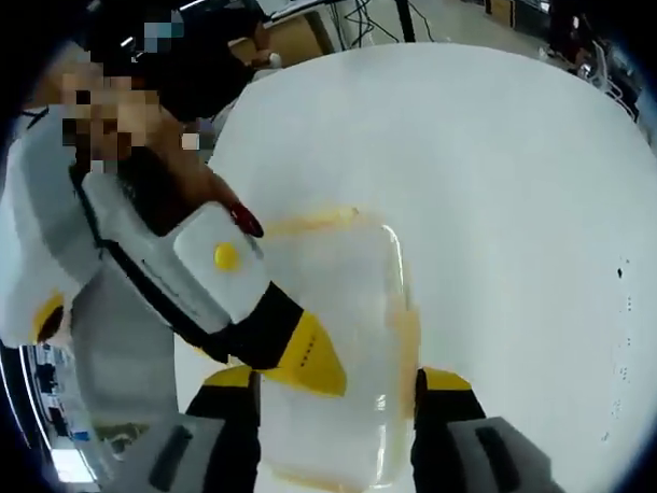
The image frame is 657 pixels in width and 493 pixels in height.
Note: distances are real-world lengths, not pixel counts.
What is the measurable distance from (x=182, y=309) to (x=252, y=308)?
0.88 inches

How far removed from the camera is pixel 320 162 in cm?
25.0

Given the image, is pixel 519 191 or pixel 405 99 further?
pixel 405 99

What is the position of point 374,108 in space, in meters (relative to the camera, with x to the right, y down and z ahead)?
(0.058, -0.185, 0.256)

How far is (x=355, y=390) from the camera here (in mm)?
161

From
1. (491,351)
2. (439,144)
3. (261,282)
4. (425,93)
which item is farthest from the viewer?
(425,93)

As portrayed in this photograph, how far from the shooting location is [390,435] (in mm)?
137

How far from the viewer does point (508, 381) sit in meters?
0.118

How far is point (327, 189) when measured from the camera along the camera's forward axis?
9.14 inches

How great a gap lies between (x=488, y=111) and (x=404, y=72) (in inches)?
5.92

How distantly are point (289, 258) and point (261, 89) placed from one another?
0.403 metres

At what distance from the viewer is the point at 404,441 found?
0.427 feet

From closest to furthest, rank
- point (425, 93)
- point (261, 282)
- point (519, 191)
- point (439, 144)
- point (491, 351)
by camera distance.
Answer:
1. point (261, 282)
2. point (491, 351)
3. point (519, 191)
4. point (439, 144)
5. point (425, 93)

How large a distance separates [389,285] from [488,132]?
218 millimetres

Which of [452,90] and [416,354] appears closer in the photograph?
[416,354]

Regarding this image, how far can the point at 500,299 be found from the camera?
0.145m

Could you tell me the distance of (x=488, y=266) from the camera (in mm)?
157

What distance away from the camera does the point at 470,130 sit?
0.664 ft

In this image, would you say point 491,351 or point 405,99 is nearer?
point 491,351

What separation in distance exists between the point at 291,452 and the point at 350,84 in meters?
0.490

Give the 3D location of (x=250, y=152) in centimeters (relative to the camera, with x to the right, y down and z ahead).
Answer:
(-11.7, -14.2, 30.5)

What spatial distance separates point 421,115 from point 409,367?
0.275 meters

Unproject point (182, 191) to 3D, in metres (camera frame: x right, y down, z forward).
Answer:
(-0.043, -0.017, 0.056)
